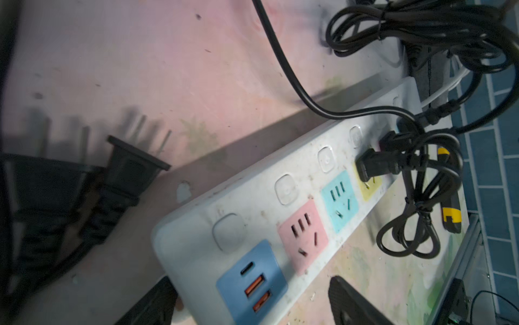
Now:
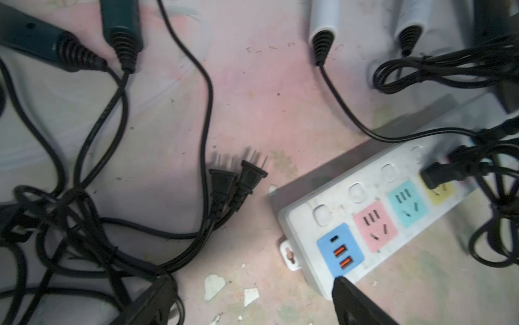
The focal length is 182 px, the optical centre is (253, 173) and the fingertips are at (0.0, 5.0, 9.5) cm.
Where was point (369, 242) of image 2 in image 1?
[296, 261]
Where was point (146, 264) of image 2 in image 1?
out of view
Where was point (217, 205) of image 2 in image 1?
[40, 241]
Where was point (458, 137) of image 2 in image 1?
[389, 121]
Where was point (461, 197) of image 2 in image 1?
[384, 189]
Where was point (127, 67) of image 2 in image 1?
out of view
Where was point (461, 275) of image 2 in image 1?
[378, 264]
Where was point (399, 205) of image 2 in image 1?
[333, 204]
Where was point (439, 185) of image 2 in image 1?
[372, 177]
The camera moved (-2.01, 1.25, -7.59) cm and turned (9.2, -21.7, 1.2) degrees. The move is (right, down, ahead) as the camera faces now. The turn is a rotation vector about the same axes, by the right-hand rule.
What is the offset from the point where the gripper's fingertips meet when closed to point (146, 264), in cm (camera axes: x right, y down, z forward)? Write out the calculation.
Same point in image 1: out of view, so can't triangulate
Depth by eye ~ 15.0 cm
Right of the camera ~ -8.8 cm
Down from the camera ~ 6.9 cm
Offset = (right, down, depth) - fingertips = (-8.8, 6.9, 15.0) - (0.0, 5.0, 9.5) = (-8.8, 1.9, 5.5) cm
Would the fingertips close on that exact spot? no
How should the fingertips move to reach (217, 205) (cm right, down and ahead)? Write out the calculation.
Same point in image 1: (40, 241)
Lens distortion: small
Corrected for the turn = (40, 241) rotated by (-9.2, 21.7, -1.2) degrees = (151, 255)
Parallax in x = 151 - 217 = -66 px
Pixels from centre = 151 - 253 = -102 px
Depth = (focal length * move right - pixels from centre * move ahead) / parallax = (182 * (-2.01) - (-102) * (-7.59)) / (-66) = (-365.82 - 774.18) / (-66) = -1140 / (-66) = 17.3 cm
Right of the camera ~ -3.4 cm
Down from the camera ~ 2.8 cm
Offset = (right, down, depth) - fingertips = (-3.4, 2.8, 17.3) - (0.0, 5.0, 9.5) = (-3.4, -2.2, 7.8) cm
Would the fingertips close on that exact spot? no
